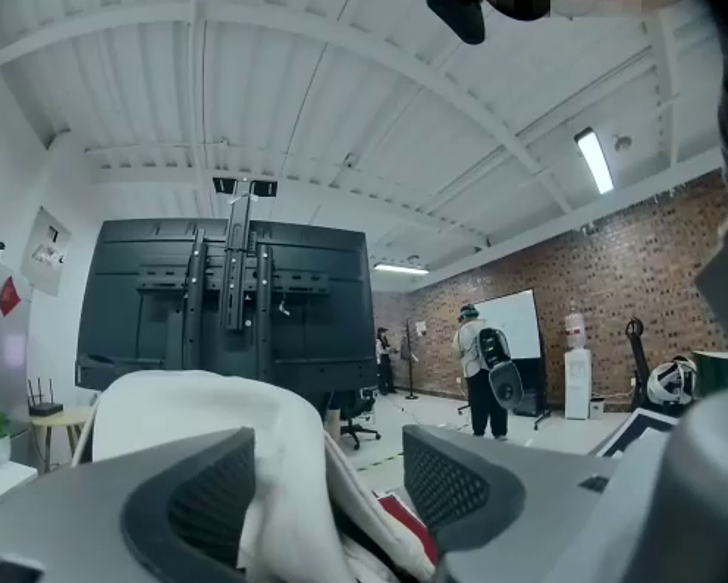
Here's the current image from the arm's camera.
Operator: Next: depth of the spot at pixel x=294, y=168 minus depth of the spot at pixel x=288, y=272.
a) 0.18 metres b) 0.74 metres c) 0.37 metres d) 1.47 metres
Robot: d
Operator: Next: depth of the spot at pixel x=442, y=247 minus depth of the spot at pixel x=292, y=213.
a) 2.93 metres b) 1.52 metres c) 5.66 metres
Robot: b
Operator: Next: depth of the spot at pixel x=388, y=119 minus depth of the spot at pixel x=355, y=326.
a) 0.46 metres b) 1.77 metres c) 0.90 metres d) 0.23 metres
Robot: c
Operator: distance camera the spot at pixel x=141, y=314
a) 0.56 metres b) 0.40 metres c) 0.28 metres d) 0.79 metres
Robot: a
Operator: If I drew a straight line from the spot at pixel x=355, y=326 to the spot at pixel x=141, y=314, how long would it be?
a) 0.84 metres b) 1.84 metres c) 4.04 metres
Robot: a
